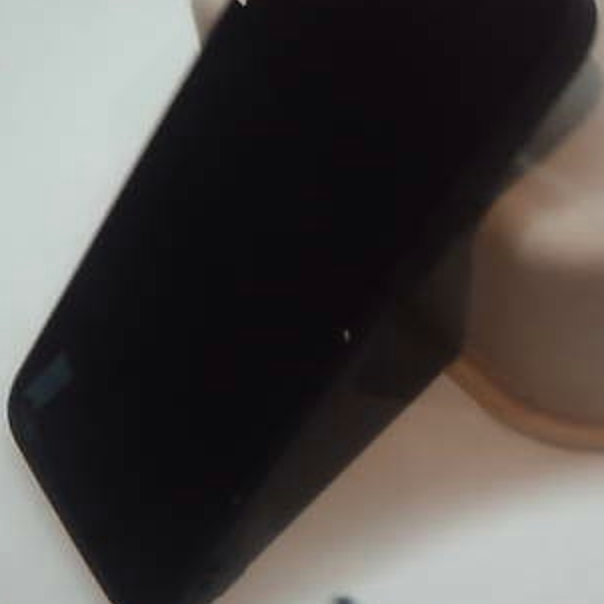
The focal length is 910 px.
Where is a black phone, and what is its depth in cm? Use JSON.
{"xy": [243, 329], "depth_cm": 19.3}
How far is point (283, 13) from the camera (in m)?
0.195
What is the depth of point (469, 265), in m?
0.187
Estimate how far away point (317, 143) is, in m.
0.187
